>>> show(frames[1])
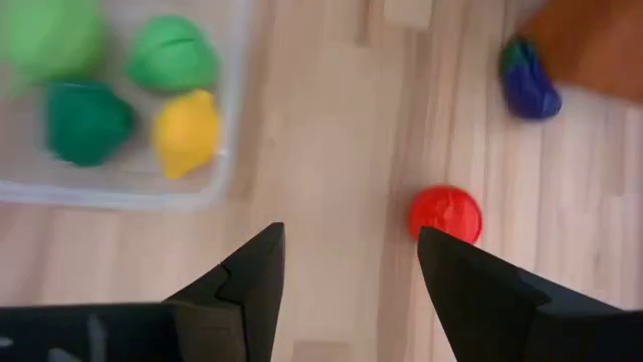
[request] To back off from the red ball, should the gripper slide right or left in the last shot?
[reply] left
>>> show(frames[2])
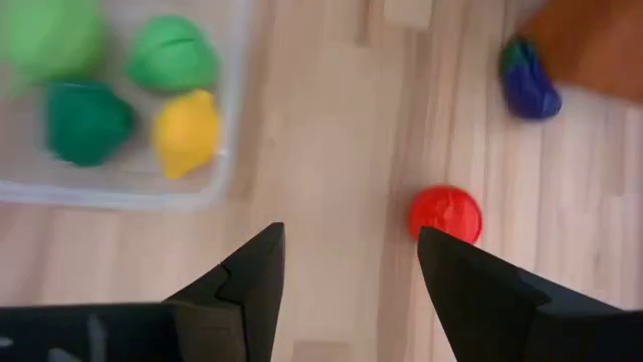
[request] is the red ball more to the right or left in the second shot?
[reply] right
